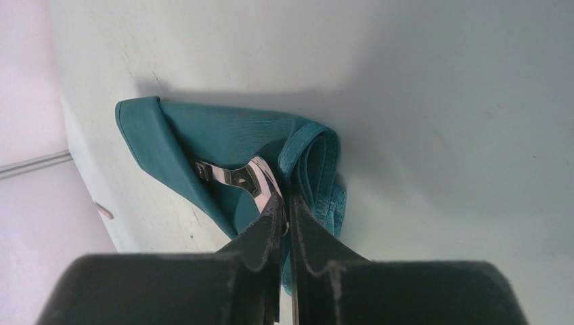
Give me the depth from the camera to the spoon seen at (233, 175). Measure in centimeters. Close to 18.6 centimeters.
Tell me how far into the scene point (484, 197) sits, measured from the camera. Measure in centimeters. 10.4 centimeters from the camera.
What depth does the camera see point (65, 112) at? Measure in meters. It's 0.714 meters away.
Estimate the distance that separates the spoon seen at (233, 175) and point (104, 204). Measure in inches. ~29.2 inches
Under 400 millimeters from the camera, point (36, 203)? Nope
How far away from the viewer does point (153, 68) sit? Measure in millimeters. 266 millimeters or so.
